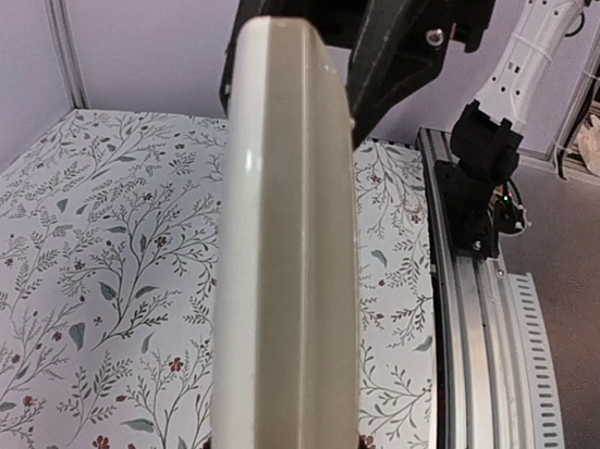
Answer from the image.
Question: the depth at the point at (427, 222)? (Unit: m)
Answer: ~0.48m

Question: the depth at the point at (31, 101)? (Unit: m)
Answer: ~0.57m

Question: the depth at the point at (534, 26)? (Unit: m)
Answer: ~0.32m

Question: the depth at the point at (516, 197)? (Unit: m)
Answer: ~0.52m

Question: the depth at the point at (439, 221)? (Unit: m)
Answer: ~0.48m

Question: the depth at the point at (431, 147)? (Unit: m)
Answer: ~0.61m

